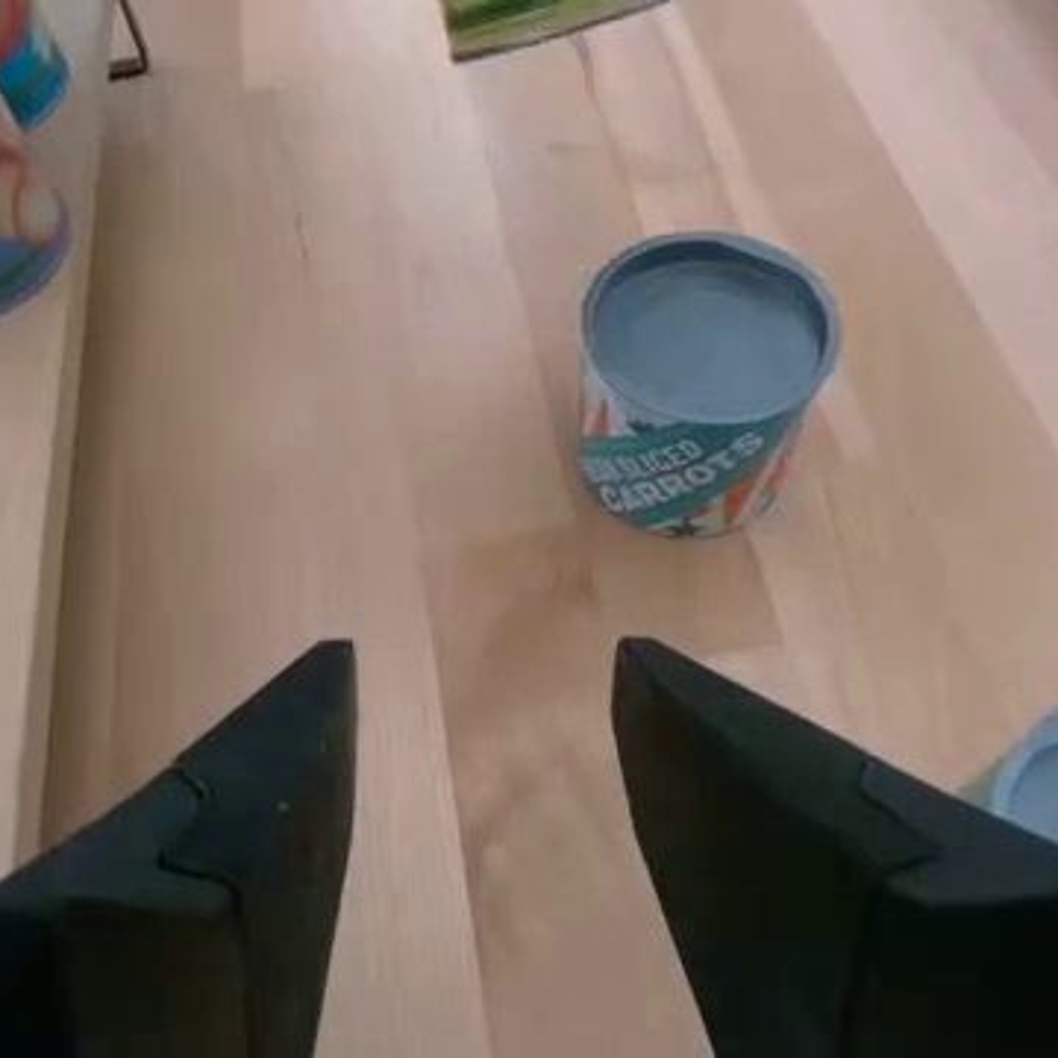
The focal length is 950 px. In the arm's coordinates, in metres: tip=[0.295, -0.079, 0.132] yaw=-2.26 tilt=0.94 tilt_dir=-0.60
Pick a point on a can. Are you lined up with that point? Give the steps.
Can: pixel (709, 310)
Where the gripper would land if it went straight down: (531, 925)
Error right in the image ≈ 0.059 m
Error up in the image ≈ 0.144 m
Image right, in the arm's axes = (cos(yaw), sin(yaw)) = (cos(-2.26), sin(-2.26)) = (-0.636, -0.772)
Image up, in the arm's axes = (-sin(yaw), cos(yaw)) = (0.772, -0.636)
Move = error right × image right + error up × image up = 0.059 × (-0.636, -0.772) + 0.144 × (0.772, -0.636) = (0.074, -0.137) m
Goal = tip + move = (0.295, -0.079) + (0.074, -0.137) = (0.369, -0.216) m
Length of the move = √(0.074² + (-0.137)²) = 0.156 m
Lined up (within 0.02 m)? 0.156 ≥ 0.02, so no
